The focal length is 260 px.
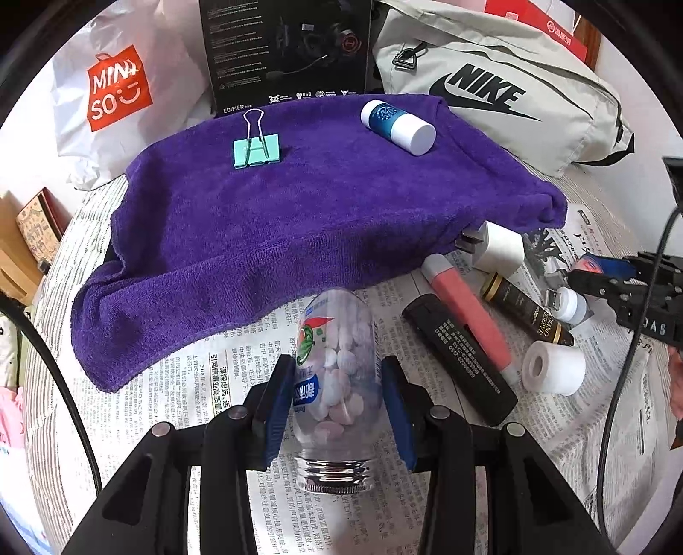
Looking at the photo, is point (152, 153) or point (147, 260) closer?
point (147, 260)

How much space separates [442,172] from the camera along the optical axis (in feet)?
0.664

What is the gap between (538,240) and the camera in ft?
0.565

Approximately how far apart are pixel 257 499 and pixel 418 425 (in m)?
0.083

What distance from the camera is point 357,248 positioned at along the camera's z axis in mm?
126

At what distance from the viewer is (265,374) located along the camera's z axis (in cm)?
12.3

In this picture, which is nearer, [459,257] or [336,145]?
[459,257]

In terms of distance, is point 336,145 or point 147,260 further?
point 336,145

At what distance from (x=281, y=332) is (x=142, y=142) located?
0.299 m

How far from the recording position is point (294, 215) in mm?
170

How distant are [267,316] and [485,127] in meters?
0.341

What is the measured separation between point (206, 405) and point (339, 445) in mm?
73

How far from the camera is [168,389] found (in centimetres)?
11.5

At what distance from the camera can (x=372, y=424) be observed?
90 millimetres

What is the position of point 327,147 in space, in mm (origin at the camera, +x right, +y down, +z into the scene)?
(-9, -141, 219)

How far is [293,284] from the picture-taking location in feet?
0.424

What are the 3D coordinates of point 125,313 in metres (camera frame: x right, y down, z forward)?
(-0.109, 0.009, 0.102)

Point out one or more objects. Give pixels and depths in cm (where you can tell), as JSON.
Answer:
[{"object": "purple towel", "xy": [299, 205], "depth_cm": 17.5}, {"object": "Miniso bag", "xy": [115, 85]}, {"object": "black box", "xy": [290, 50]}, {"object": "black stick", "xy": [459, 354], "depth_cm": 11.6}, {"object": "green binder clip", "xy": [255, 147], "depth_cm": 19.6}, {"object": "blue-and-white bottle", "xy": [397, 122], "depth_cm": 19.7}]
